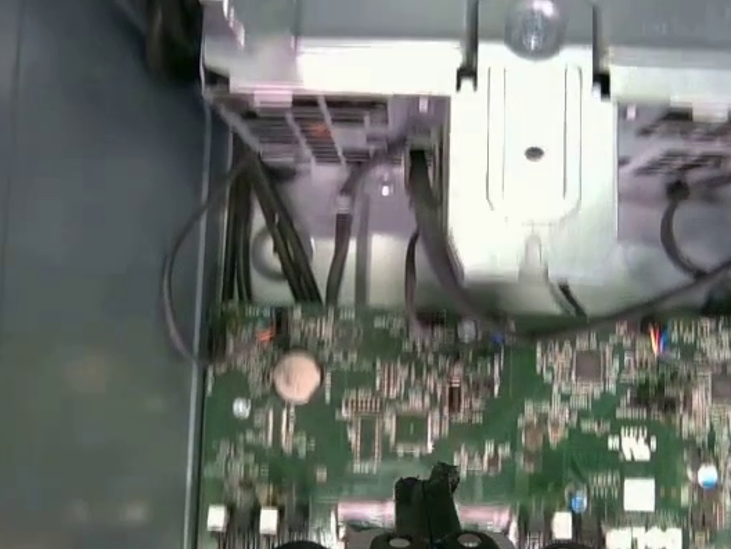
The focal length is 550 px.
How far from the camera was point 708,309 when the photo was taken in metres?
0.24

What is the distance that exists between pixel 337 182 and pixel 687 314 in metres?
0.17

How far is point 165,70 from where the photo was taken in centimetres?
18.2

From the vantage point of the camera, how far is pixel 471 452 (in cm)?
23.0

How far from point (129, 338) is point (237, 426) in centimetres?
7.7

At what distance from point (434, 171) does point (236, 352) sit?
120mm

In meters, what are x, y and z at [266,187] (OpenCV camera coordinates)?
(-0.044, -0.039, 0.247)

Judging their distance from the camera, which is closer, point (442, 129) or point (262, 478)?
point (442, 129)

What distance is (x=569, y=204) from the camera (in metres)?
0.15

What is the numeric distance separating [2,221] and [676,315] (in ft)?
0.80

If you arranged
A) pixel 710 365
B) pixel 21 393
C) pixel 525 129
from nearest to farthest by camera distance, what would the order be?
pixel 21 393
pixel 525 129
pixel 710 365

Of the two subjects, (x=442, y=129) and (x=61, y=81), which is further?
(x=442, y=129)

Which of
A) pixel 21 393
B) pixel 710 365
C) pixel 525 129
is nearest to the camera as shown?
pixel 21 393

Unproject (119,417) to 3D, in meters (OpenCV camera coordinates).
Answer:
(-0.075, 0.044, 0.171)

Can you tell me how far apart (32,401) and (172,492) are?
0.10 metres

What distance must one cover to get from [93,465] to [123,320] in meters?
0.04

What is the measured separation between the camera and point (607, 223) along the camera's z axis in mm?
152

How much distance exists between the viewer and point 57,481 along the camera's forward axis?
0.14 meters

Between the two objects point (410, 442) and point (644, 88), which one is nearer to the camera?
point (644, 88)

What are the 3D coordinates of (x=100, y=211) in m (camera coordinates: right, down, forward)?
(-0.074, -0.018, 0.157)

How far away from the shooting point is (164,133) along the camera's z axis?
0.20m

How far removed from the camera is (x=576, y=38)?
0.510 ft

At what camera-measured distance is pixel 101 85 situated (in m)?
0.16
